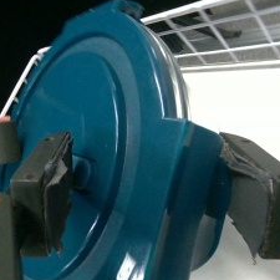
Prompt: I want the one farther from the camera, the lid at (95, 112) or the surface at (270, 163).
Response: the lid at (95, 112)

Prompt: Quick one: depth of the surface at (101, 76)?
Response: 0.114 m

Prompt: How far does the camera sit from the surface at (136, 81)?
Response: 0.093 m

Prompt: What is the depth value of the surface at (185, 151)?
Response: 0.073 m

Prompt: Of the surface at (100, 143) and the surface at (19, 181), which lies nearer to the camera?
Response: the surface at (19, 181)

